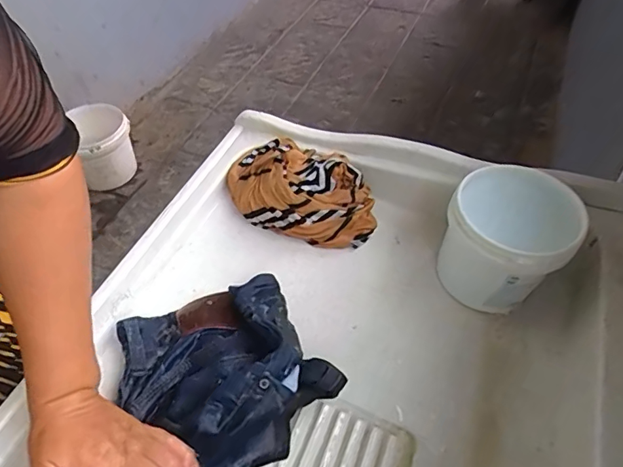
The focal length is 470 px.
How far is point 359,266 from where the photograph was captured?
58.2cm

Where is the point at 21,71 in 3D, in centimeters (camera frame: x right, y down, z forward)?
(-18.1, -10.1, 28.3)

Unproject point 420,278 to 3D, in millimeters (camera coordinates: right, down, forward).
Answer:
(132, 55, 587)

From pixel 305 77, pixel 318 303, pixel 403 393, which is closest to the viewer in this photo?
pixel 403 393

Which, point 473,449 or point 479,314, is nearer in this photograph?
point 473,449

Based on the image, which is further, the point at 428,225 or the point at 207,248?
the point at 428,225

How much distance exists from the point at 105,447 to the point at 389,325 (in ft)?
1.034

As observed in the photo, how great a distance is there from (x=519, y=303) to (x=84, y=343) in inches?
17.76

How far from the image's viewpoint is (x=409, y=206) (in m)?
0.626

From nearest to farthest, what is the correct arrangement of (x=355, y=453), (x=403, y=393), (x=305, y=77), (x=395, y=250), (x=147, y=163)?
(x=355, y=453) → (x=403, y=393) → (x=395, y=250) → (x=147, y=163) → (x=305, y=77)

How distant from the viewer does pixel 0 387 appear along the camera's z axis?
1.645ft

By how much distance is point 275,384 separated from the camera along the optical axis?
397 millimetres

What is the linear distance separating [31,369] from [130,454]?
10.4 centimetres

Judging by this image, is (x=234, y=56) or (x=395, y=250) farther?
(x=234, y=56)

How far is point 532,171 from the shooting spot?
0.535m

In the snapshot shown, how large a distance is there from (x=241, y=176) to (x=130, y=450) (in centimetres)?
35.2

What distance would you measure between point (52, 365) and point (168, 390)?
0.119 m

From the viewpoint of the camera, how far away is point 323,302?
1.795 feet

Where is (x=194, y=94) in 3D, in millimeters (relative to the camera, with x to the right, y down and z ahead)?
(-538, -636, 2131)

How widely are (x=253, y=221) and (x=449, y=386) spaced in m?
0.293

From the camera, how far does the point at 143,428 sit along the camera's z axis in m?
0.385

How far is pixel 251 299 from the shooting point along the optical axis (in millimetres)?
491

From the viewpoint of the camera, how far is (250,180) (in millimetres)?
595
